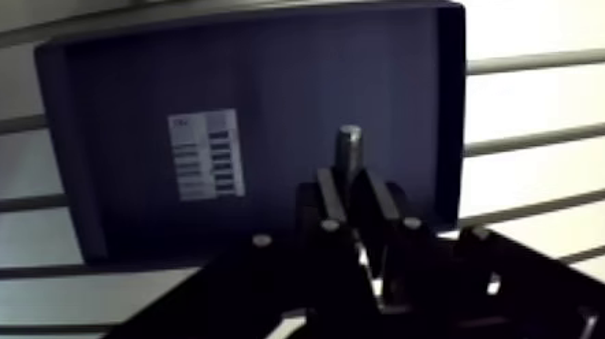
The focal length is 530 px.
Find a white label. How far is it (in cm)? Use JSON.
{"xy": [208, 155], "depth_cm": 28.1}
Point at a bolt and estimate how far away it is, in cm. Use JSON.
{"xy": [348, 146], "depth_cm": 17.0}
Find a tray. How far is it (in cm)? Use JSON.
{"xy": [130, 137], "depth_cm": 27.6}
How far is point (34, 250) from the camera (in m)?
0.308
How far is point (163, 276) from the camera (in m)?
0.317
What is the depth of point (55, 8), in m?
0.257
